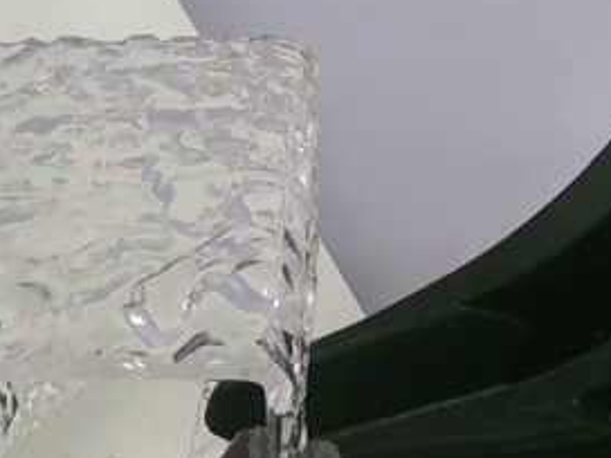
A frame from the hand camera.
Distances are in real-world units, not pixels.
Pixel 10,326 lies at a distance from pixel 526,142 of about 683 mm.
The z-distance from the camera to pixel 376,447 is 164 mm.
The estimated depth of pixel 10,326 from the camera is 112 mm.
The distance between the lens and pixel 41,447 is 422 mm.
